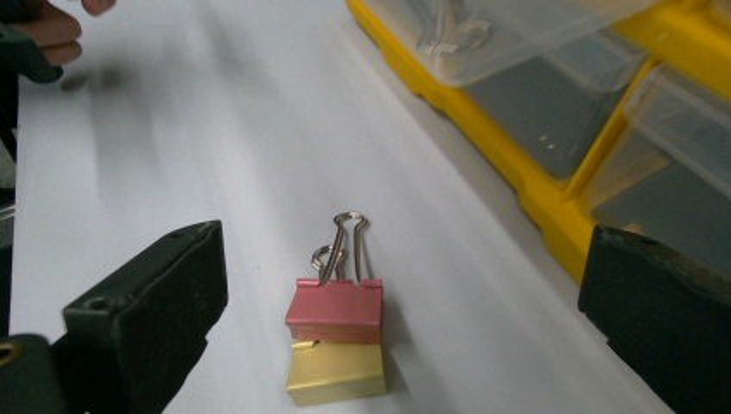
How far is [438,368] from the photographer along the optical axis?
0.565ft

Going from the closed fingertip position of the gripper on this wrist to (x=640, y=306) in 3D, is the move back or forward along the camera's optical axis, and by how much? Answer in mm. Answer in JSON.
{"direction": "back", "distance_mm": 40}

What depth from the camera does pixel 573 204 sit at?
183 millimetres

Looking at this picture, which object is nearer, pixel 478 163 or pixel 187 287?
pixel 187 287

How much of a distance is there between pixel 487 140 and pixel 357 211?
86 mm

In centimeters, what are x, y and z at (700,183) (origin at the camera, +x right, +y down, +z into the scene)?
(11.2, -0.8, 12.4)

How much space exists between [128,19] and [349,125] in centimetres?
29.2

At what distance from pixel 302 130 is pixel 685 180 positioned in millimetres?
214

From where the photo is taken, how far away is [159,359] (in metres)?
0.065

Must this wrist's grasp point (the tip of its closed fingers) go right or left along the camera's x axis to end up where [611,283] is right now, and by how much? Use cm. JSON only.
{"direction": "right", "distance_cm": 4.4}

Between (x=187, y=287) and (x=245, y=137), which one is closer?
(x=187, y=287)

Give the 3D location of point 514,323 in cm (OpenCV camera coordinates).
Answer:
(7.2, 5.6, 18.0)

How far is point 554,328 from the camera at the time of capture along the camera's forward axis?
6.94 inches

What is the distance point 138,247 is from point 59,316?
0.053m

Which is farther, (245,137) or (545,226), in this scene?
(245,137)

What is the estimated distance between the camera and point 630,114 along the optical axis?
4.80 inches

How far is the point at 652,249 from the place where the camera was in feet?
0.243

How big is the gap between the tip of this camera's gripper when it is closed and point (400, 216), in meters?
0.108

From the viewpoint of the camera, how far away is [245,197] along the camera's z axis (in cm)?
24.0

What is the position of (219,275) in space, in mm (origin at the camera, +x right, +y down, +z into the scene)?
(-33, 15, 85)

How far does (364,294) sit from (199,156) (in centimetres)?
16.7

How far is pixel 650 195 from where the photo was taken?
144 mm

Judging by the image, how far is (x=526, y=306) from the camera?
18.4 centimetres

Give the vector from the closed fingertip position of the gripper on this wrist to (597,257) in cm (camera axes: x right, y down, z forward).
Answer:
(4.3, 0.5, -3.0)

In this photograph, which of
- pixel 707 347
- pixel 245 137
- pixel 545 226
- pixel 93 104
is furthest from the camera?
pixel 93 104

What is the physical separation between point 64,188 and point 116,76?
0.124 meters

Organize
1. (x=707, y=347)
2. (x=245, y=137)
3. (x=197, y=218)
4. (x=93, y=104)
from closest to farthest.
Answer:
(x=707, y=347), (x=197, y=218), (x=245, y=137), (x=93, y=104)
